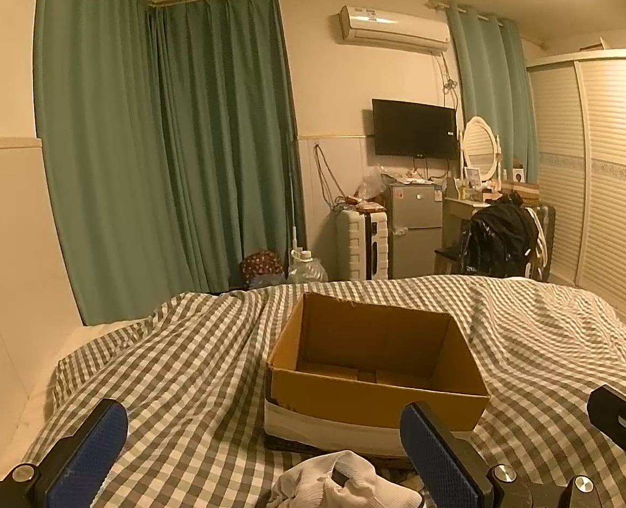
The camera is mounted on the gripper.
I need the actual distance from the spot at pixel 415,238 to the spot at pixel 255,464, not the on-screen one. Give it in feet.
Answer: 6.9 feet.
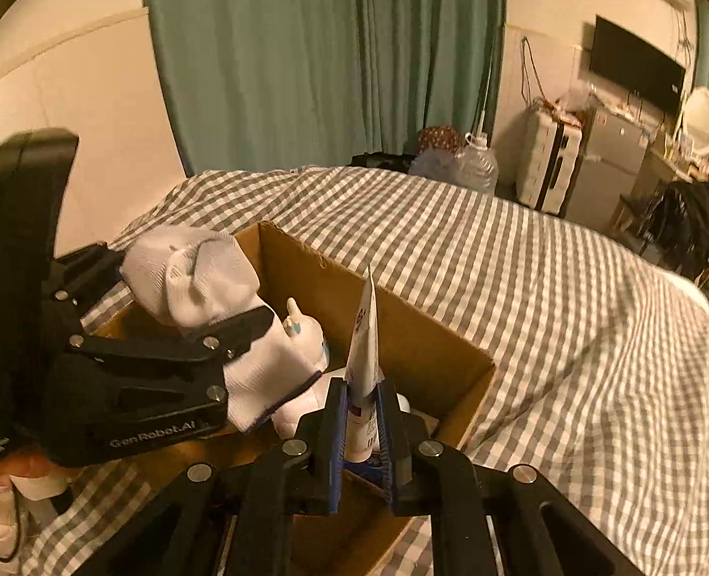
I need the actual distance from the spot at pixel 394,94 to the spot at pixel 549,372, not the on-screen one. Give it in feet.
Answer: 7.1 feet.
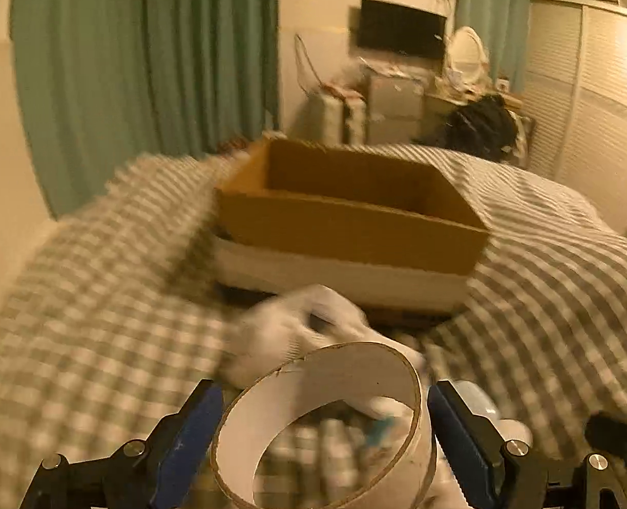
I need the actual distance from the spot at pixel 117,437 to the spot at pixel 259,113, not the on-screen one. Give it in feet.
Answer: 8.0 feet.
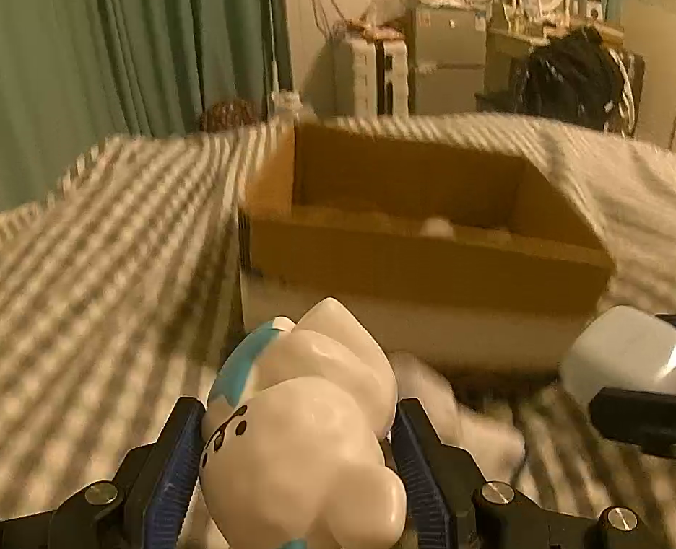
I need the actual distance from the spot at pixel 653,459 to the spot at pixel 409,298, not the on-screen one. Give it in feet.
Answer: 0.5 feet.
